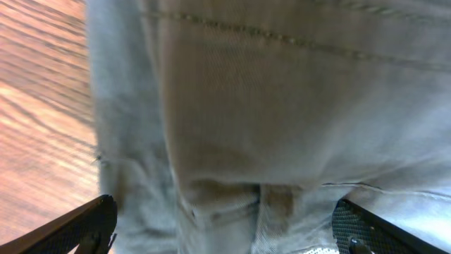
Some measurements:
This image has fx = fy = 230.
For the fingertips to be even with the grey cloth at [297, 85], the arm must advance 0.018 m.
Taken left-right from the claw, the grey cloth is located 0.029 m right.
